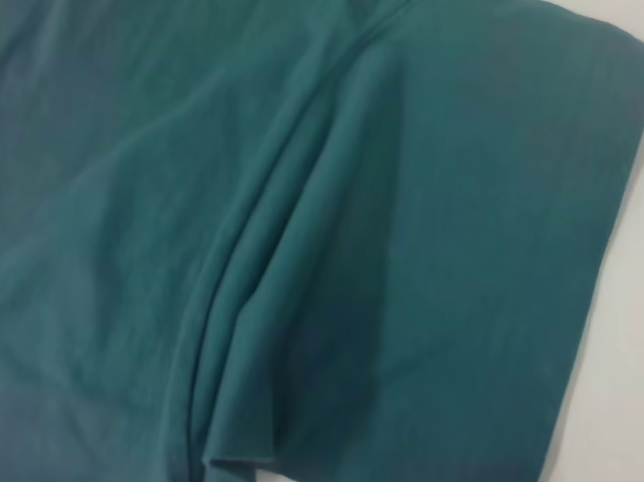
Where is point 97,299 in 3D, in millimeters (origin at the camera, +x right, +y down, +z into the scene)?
(-74, 19, 213)

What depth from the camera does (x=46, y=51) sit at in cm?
24.5

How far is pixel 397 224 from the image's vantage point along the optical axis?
0.21 meters

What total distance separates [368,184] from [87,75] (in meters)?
0.11

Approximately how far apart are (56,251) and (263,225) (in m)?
0.07

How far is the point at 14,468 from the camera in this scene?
20.1 centimetres

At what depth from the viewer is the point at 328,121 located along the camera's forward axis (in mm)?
224

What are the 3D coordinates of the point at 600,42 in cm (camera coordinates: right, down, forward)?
(9.8, -7.0, 22.7)

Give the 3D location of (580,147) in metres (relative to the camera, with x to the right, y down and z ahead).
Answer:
(0.087, -0.032, 0.216)

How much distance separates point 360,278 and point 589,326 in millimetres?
72

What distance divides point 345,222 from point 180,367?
2.79 inches

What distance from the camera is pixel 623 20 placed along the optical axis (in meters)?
0.23

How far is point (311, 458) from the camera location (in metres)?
0.19

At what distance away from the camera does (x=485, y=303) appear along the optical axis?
0.20 meters

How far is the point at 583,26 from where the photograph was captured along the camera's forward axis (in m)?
0.23

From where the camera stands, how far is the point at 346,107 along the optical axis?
0.731ft

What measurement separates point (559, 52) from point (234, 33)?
0.385 feet

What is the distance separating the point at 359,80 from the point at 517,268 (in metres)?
0.09
